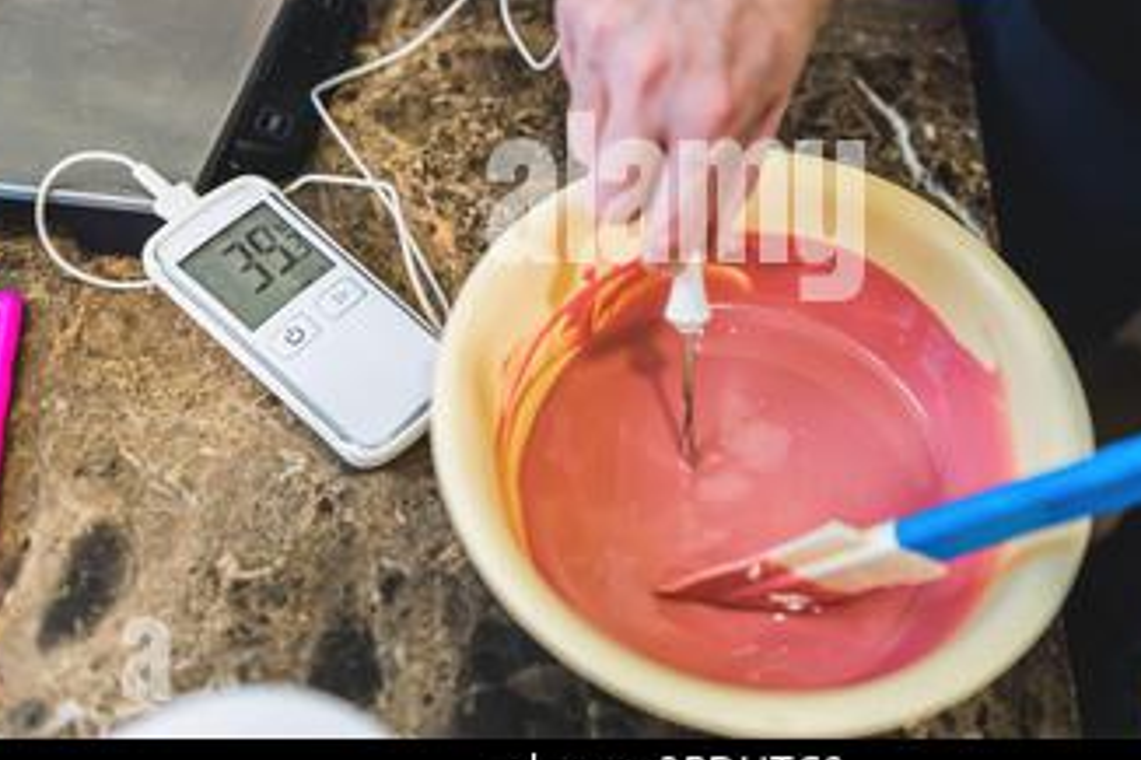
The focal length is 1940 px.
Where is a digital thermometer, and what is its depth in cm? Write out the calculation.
Location: (299, 316)
Endpoints: (183, 208), (421, 432)
Apparent size = √((421 − 183)² + (432 − 208)²) = 327 px
Actual size ≈ 12.9 cm
Distance from the camera = focal length × actual size ÷ apparent size = 1940 × 12.9 ÷ 327 = 76.5 cm
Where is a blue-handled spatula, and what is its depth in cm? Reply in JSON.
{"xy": [953, 523], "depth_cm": 65.8}
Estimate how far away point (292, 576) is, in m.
0.725
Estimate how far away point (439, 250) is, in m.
0.816
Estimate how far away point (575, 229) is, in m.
0.739
